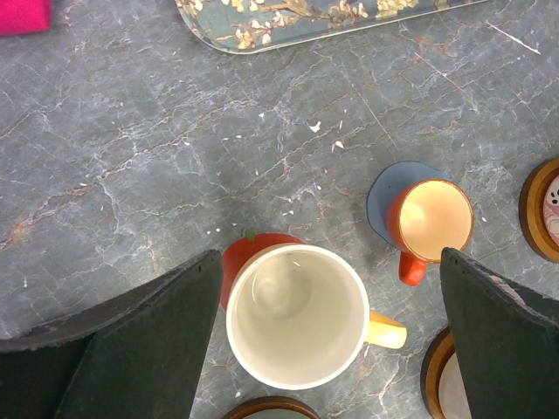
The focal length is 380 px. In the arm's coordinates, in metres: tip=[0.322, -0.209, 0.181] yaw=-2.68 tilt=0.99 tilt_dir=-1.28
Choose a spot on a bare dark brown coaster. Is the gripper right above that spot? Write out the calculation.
Bare dark brown coaster: at (275, 401)
Going straight down, the gripper lands at: (302, 253)
Error right in the picture ≈ -0.006 m
Error up in the picture ≈ -0.121 m
Picture right, in the arm's axes = (cos(yaw), sin(yaw)) = (cos(-2.68), sin(-2.68)) = (-0.895, -0.445)
Picture up, in the arm's axes = (-sin(yaw), cos(yaw)) = (0.445, -0.895)
Move = error right · picture right + error up · picture up = -0.006 · (-0.895, -0.445) + (-0.121) · (0.445, -0.895) = (-0.048, 0.111) m
Target = tip + move = (0.322, -0.209) + (-0.048, 0.111) = (0.274, -0.098) m
Distance to move = √((-0.048)² + 0.111²) = 0.121 m
Lined up (within 0.02 m)? 0.121 ≥ 0.02, so no
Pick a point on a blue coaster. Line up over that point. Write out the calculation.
Blue coaster: at (403, 174)
Going straight down, the gripper lands at: (302, 253)
Error right in the picture ≈ 0.109 m
Error up in the picture ≈ 0.066 m
Picture right, in the arm's axes = (cos(yaw), sin(yaw)) = (cos(-2.68), sin(-2.68)) = (-0.895, -0.445)
Picture up, in the arm's axes = (-sin(yaw), cos(yaw)) = (0.445, -0.895)
Move = error right · picture right + error up · picture up = 0.109 · (-0.895, -0.445) + 0.066 · (0.445, -0.895) = (-0.068, -0.108) m
Target = tip + move = (0.322, -0.209) + (-0.068, -0.108) = (0.254, -0.317) m
Distance to move = √((-0.068)² + (-0.108)²) = 0.128 m
Lined up to begin with (within 0.02 m)? 0.128 ≥ 0.02, so no
